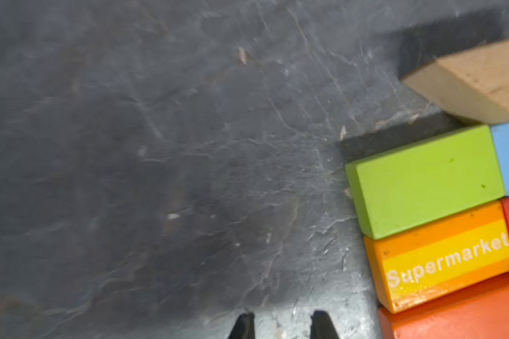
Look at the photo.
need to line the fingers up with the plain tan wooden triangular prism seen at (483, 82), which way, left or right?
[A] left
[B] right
[B] right

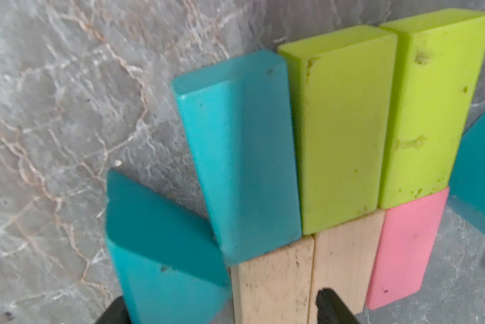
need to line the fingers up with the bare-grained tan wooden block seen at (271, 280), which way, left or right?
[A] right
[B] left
[A] right

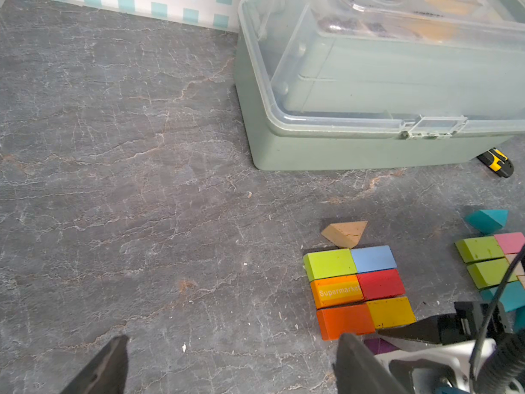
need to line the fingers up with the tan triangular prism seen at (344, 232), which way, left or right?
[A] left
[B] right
[B] right

